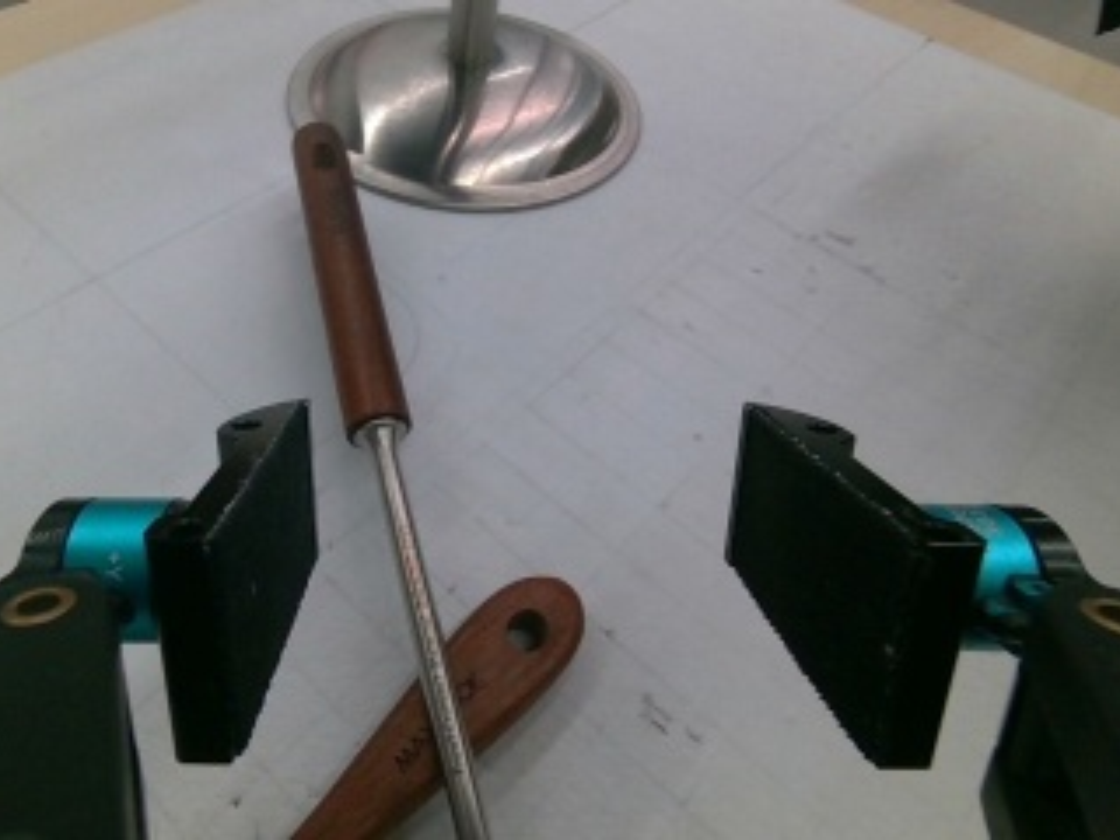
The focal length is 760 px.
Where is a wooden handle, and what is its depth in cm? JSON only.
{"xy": [365, 372], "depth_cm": 19.5}
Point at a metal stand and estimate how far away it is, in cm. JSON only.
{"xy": [481, 113], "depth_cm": 30.3}
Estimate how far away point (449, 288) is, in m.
0.26
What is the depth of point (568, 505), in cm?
20.9
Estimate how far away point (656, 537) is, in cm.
20.5
